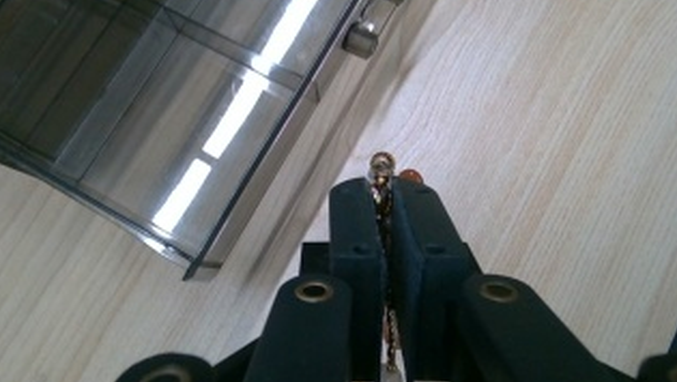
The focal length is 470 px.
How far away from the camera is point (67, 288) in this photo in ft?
0.66

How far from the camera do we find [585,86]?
0.18 metres

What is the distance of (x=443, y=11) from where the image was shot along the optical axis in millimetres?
206

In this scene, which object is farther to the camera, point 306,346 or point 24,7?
point 24,7

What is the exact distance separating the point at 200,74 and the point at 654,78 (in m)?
0.19

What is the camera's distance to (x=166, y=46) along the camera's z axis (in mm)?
225

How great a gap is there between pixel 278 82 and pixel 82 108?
0.09 metres

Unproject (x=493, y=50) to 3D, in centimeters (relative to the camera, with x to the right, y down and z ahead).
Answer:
(6.5, -5.9, 19.7)

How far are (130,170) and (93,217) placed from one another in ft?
0.09

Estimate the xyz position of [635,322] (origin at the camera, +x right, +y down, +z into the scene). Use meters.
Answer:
(0.101, 0.045, 0.159)

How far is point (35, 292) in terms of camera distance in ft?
0.66

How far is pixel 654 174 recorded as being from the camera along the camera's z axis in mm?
172

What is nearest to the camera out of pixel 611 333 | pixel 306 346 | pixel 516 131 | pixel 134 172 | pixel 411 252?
pixel 306 346

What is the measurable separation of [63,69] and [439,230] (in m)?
0.17

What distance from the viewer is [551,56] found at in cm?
19.1

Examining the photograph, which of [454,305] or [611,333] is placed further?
[611,333]

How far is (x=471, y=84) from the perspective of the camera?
19.4cm

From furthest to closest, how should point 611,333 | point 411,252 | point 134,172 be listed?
point 134,172
point 611,333
point 411,252

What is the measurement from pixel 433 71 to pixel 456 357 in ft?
0.48

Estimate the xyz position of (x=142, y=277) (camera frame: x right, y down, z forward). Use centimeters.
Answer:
(-8.2, 3.7, 19.5)

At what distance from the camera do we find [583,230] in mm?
171

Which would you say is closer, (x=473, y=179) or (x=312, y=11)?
(x=473, y=179)

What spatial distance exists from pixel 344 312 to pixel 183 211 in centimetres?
15.0
